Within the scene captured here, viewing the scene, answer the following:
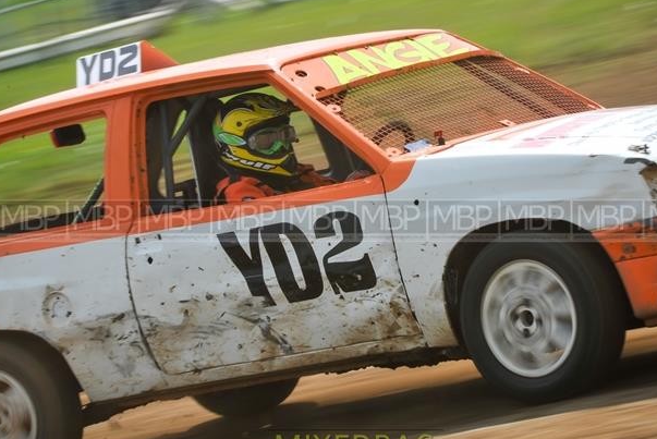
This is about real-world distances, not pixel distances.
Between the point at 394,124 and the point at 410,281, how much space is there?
2.99 feet

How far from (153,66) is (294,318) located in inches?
90.3

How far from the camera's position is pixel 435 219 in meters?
10.1

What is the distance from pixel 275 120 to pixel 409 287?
1437mm

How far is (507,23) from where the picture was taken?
30104 millimetres

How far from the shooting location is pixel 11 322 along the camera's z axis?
11.7 meters

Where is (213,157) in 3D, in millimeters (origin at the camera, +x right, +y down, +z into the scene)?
(-504, -271, 11435)

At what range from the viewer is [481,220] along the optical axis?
993cm

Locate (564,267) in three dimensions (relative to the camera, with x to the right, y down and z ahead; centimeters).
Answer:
(87, 18, 964)

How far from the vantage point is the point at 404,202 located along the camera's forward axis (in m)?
10.2

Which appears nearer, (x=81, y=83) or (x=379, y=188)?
(x=379, y=188)

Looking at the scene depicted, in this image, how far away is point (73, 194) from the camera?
2517 centimetres

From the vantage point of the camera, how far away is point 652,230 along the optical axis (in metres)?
9.45

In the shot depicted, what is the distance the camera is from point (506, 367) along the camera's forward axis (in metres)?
10.1

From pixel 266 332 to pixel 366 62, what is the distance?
1.52m

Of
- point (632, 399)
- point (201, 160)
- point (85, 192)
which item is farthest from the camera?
point (85, 192)

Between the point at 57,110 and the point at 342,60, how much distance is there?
4.40 feet

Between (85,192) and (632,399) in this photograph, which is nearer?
(632,399)

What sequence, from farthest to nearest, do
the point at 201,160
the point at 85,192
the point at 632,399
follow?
the point at 85,192 → the point at 201,160 → the point at 632,399

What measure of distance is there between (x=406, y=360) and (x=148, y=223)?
1.32m

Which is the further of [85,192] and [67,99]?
[85,192]

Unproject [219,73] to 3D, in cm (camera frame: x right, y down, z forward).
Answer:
(-47, -63, 1122)

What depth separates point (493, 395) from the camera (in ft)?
38.0
